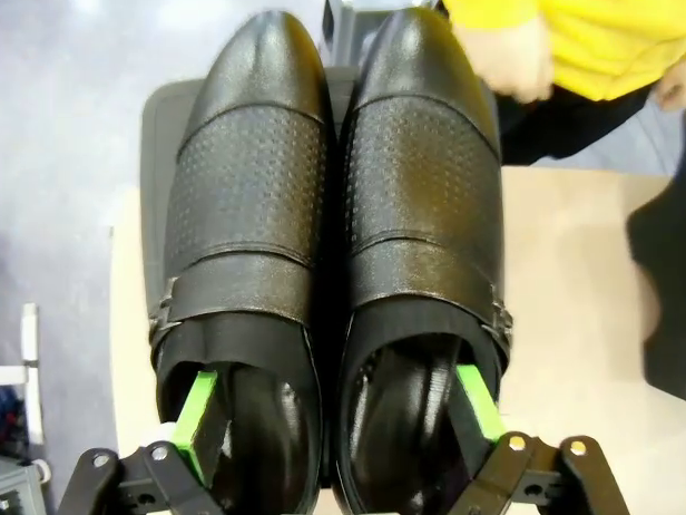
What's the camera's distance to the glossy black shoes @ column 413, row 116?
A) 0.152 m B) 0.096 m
A
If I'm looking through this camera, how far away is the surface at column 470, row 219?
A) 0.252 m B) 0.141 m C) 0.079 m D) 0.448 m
B
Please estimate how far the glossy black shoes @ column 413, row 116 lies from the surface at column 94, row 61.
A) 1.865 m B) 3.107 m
A
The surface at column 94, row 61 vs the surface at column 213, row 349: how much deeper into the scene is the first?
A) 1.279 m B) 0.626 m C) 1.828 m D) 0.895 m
A
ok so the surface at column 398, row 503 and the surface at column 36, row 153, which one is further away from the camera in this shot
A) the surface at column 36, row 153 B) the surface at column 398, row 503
A
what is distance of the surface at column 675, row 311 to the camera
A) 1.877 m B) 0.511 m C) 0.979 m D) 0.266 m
D
